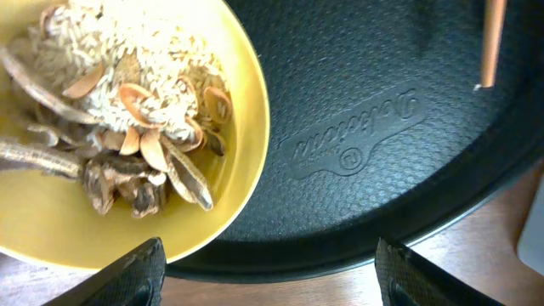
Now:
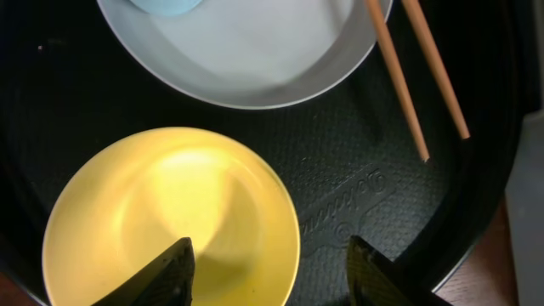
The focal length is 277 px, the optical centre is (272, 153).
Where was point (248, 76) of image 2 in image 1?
out of view
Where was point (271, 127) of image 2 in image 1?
[286, 4]
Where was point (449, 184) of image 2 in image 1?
[490, 123]
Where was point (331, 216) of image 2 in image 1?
[341, 138]
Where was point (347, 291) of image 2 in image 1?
[337, 219]
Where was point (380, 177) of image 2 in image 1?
[413, 100]
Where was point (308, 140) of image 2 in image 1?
[335, 33]
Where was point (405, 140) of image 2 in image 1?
[460, 56]
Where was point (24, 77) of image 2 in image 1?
out of view
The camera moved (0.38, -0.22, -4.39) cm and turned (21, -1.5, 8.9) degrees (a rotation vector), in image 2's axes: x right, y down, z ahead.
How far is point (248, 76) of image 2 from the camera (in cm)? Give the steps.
Match in image 1: out of view, so can't triangulate
Depth by eye ≈ 18.3 cm
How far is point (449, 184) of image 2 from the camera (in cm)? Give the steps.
Match in image 1: (490, 123)
Lens distortion: small
Corrected for the turn = (490, 123) rotated by (-21, 1.5, -8.9) degrees = (504, 191)
Disparity in x = 504 - 449 = 55 px
Pixels from centre = 504 - 272 = 232 px
Depth = (focal length * move right - pixels from centre * move ahead) / disparity = (277 * 0.38 - 232 * (-4.39)) / 55 = (105.26 - (-1018.48)) / 55 = 1123.74 / 55 = 20.4 cm
